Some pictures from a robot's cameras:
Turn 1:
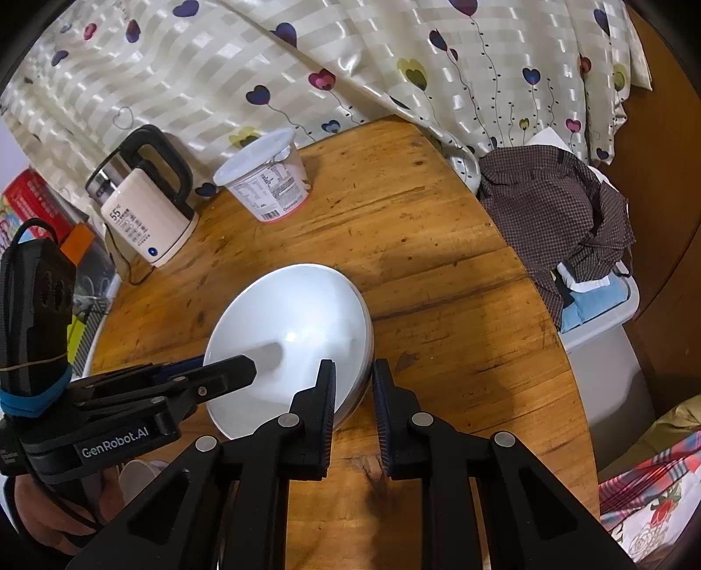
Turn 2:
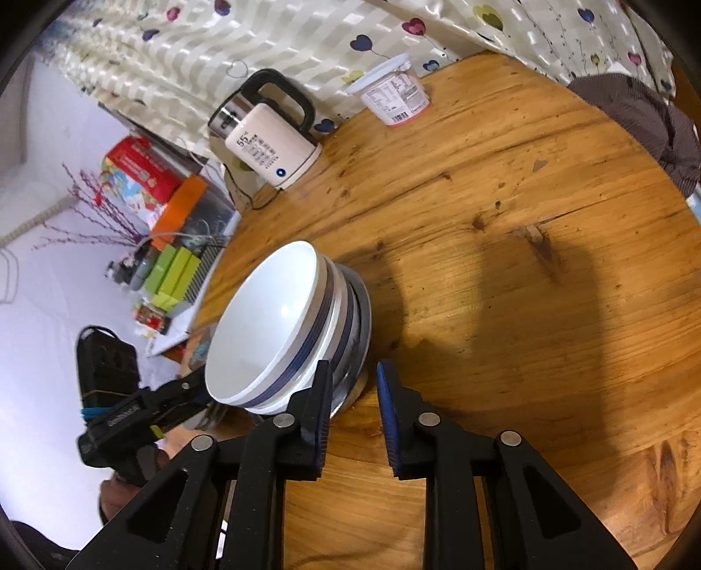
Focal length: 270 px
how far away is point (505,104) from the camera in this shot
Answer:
21.2 centimeters.
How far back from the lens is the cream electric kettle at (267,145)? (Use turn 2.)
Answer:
46.3 centimeters.
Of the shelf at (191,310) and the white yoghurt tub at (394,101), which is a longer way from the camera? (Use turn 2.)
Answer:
The shelf.
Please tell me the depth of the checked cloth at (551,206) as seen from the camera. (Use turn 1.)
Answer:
37.6 centimeters.
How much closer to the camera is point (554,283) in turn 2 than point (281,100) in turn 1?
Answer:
28.9 centimeters.
